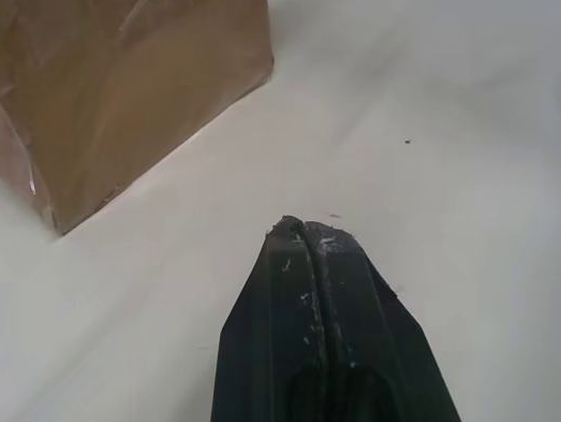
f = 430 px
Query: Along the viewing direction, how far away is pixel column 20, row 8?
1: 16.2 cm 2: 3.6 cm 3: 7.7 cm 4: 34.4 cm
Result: 1
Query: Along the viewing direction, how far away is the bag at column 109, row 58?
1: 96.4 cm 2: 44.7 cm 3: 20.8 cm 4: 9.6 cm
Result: 3
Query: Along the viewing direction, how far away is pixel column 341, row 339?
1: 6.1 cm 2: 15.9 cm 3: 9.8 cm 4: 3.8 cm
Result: 1
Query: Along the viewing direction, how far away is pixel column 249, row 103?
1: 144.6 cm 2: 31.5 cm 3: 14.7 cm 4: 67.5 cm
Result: 2
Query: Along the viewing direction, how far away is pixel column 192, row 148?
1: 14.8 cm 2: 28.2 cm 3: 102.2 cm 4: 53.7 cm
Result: 2
